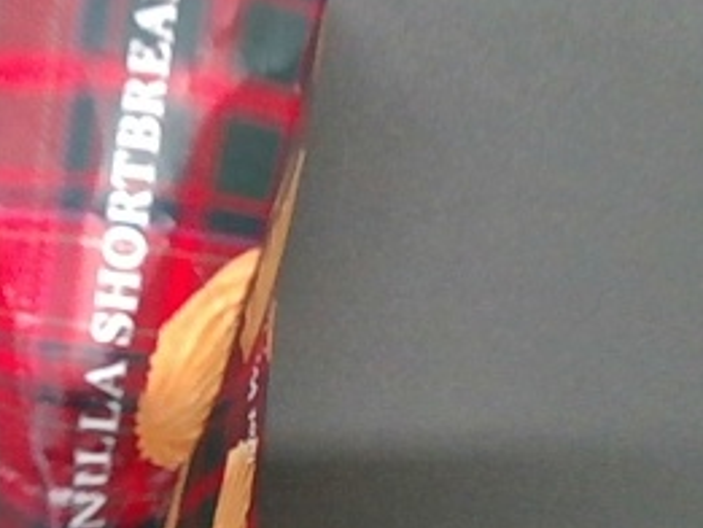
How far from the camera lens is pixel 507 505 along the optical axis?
0.233m

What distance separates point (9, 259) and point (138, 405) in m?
0.022

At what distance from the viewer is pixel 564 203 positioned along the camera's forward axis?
0.757ft

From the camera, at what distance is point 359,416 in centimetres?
22.7

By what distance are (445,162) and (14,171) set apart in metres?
0.128

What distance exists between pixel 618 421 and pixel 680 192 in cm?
5.0

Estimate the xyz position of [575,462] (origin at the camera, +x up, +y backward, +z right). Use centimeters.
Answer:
(-4.3, -23.5, 4.7)

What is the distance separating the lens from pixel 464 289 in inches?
9.00

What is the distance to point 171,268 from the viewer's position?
114 mm

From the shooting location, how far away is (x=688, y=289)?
0.236 m

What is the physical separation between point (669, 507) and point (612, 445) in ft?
0.063

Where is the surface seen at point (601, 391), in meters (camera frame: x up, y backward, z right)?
(-0.028, -0.235, 0.053)

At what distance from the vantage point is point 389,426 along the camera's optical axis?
0.748ft

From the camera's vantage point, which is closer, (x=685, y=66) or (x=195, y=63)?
(x=195, y=63)

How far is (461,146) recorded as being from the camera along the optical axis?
0.743 ft

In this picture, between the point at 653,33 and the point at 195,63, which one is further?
the point at 653,33

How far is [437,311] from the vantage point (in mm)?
228

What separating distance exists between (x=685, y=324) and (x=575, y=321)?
0.024 metres

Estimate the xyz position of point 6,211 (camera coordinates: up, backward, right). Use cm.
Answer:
(0.6, -11.1, -3.8)

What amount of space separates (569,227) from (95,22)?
14.1 cm
